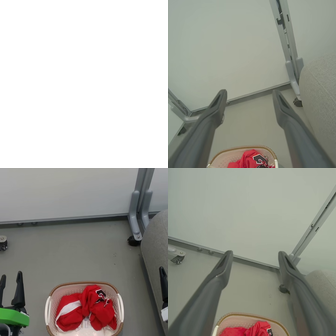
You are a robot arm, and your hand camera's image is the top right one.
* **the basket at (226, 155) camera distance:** 50 cm
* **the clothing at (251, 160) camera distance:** 43 cm
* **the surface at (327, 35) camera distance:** 67 cm
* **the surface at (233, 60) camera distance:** 77 cm
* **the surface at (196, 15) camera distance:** 63 cm
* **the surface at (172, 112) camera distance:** 86 cm
